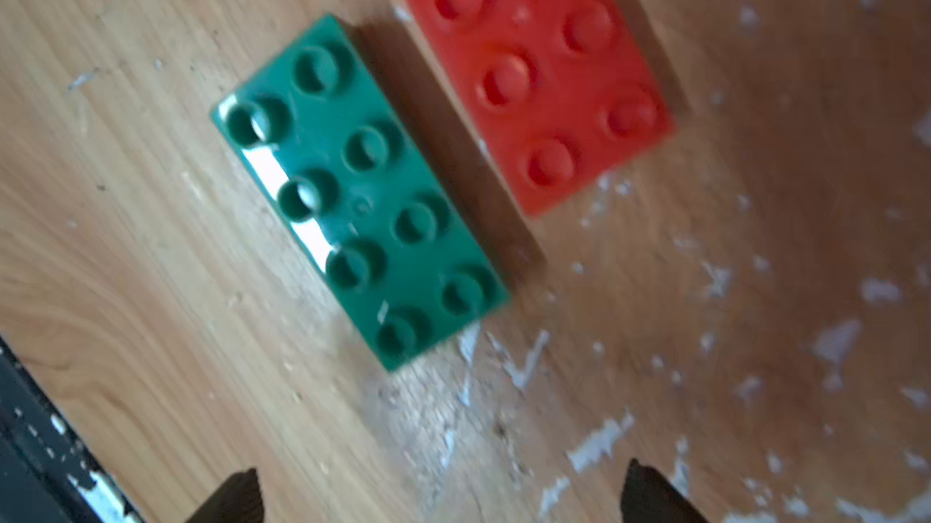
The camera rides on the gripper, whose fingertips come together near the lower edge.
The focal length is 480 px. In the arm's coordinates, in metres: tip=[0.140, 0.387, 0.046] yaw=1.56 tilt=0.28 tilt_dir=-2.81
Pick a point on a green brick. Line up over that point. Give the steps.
Green brick: at (316, 135)
Spot straight below the gripper: (457, 406)
Gap right in the image ≈ -0.027 m
Gap up in the image ≈ 0.066 m
Image right, in the arm's axes = (cos(yaw), sin(yaw)) = (cos(1.56), sin(1.56)) = (0.011, 1.000)
Image up, in the arm's axes = (-sin(yaw), cos(yaw)) = (-1.000, 0.011)
Move = gap right × image right + gap up × image up = -0.027 × (0.011, 1.000) + 0.066 × (-1.000, 0.011) = (-0.066, -0.026) m
Goal = tip + move = (0.140, 0.387) + (-0.066, -0.026) = (0.074, 0.361) m
Distance to move = √((-0.066)² + (-0.026)²) = 0.071 m
Lined up already (within 0.02 m)? 0.071 ≥ 0.02, so no
